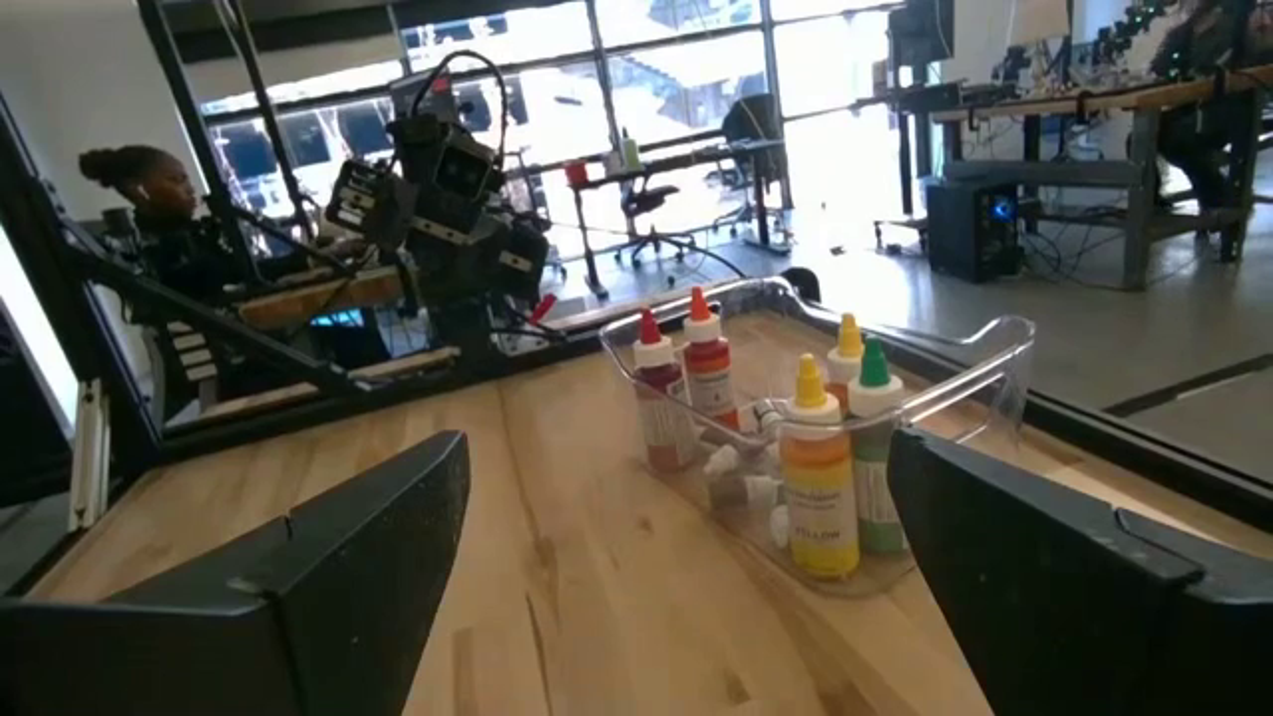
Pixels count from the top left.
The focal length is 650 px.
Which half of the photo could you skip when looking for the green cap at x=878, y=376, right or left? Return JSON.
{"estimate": "left"}
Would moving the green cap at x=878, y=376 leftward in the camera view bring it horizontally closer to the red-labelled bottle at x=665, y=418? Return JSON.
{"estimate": "yes"}
